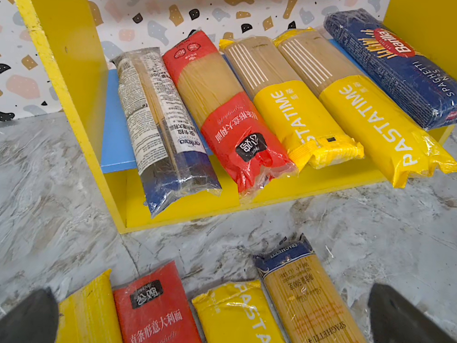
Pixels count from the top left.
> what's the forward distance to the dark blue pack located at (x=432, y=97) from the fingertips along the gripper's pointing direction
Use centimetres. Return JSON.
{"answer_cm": 29.2}
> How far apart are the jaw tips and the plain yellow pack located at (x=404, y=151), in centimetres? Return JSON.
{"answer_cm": 31.4}
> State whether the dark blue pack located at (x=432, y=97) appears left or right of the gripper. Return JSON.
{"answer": "right"}
